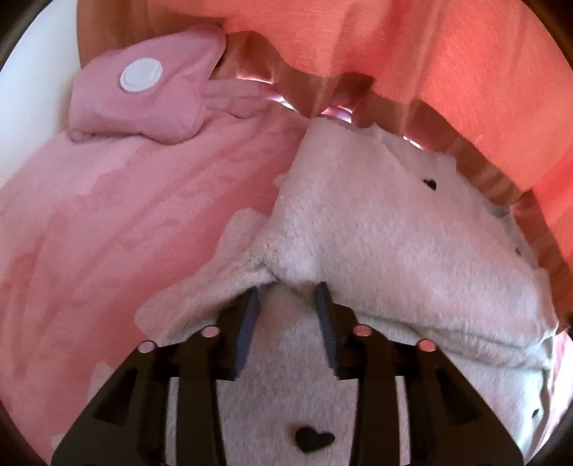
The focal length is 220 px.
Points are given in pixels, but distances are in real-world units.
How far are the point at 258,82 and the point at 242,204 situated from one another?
0.182 m

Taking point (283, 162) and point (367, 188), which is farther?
point (283, 162)

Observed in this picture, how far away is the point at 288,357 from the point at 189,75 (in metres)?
0.263

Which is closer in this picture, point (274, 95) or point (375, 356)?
point (375, 356)

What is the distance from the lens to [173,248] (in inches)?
5.09

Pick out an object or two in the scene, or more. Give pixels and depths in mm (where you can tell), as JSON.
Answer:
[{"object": "white round disc", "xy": [140, 76], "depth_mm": 151}, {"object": "orange curtain", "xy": [466, 72]}, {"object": "pink blanket", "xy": [118, 229], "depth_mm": 126}, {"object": "fuzzy white sweater", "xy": [376, 229], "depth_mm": 142}, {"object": "black heart", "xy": [313, 439]}, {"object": "pink pouch", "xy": [143, 97], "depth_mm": 162}]

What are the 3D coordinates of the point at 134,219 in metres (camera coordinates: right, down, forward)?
(-0.111, -0.011, 0.134)

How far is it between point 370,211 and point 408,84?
6.32 inches

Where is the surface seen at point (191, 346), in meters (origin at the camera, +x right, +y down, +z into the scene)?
(-0.035, 0.042, 0.069)

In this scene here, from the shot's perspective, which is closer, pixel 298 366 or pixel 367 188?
pixel 298 366

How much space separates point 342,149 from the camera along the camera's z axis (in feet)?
0.632

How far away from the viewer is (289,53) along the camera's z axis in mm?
172

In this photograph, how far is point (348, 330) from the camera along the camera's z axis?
0.080 metres

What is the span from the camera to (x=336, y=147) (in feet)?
0.634

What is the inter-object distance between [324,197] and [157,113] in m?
0.188

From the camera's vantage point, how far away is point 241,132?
212 millimetres

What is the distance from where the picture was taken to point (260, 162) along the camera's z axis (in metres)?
0.193

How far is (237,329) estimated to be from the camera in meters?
0.082
